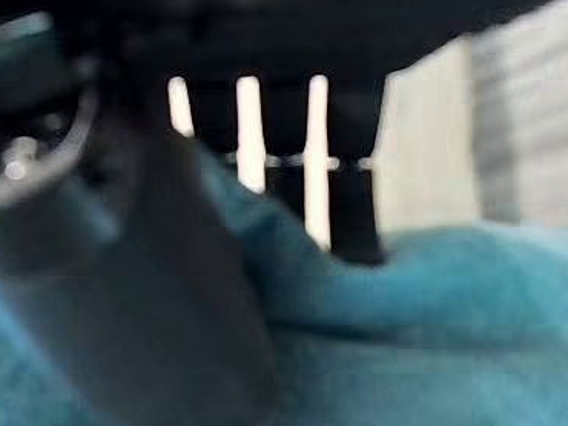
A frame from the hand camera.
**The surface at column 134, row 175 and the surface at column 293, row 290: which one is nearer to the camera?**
The surface at column 134, row 175

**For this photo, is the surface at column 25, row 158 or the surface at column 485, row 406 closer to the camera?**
The surface at column 25, row 158

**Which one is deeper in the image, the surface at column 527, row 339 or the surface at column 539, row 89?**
The surface at column 539, row 89

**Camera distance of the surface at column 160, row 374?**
8.6 cm

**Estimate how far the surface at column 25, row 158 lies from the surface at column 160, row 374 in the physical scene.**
4.5 cm

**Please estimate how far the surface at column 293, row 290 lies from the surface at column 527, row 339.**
5.5 cm

